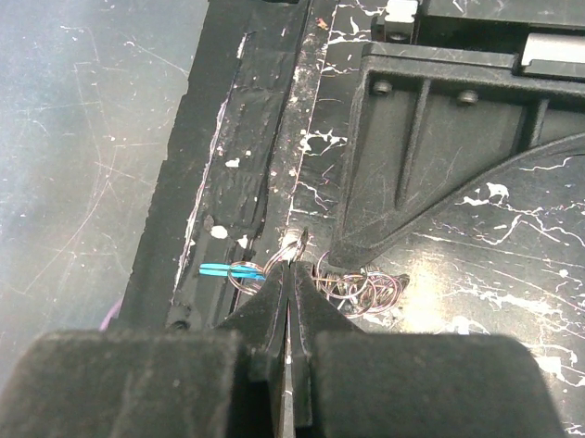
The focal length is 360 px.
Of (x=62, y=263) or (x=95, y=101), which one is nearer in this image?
(x=62, y=263)

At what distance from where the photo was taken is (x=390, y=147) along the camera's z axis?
140 mm

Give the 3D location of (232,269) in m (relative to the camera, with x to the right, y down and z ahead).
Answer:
(-0.062, 0.052, 0.374)

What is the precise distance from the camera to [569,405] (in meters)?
0.301

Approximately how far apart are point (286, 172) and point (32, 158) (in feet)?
1.043

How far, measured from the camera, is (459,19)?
0.375 feet

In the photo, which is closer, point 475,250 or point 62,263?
point 475,250

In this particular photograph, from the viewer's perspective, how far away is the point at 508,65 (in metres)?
0.116

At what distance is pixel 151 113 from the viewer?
0.425m

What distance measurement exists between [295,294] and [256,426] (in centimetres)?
5.2

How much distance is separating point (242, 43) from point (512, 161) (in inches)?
14.69

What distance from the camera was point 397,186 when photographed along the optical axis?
14.2 centimetres

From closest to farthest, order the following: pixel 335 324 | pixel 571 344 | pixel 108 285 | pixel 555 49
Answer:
1. pixel 335 324
2. pixel 555 49
3. pixel 571 344
4. pixel 108 285

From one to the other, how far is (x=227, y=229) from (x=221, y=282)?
56 millimetres

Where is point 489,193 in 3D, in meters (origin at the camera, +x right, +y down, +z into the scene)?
(0.188, -0.024, 0.344)

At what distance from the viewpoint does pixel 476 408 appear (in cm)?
2.9

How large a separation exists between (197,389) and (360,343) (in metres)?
0.015

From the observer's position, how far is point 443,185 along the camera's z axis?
137mm

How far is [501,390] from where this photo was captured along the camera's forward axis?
0.098 feet

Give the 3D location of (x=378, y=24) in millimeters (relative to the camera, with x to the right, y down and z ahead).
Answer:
(30, -69, 128)

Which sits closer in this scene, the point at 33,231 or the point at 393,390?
the point at 393,390

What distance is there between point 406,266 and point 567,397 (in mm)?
169

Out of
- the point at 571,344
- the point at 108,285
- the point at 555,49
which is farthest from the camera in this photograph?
the point at 108,285
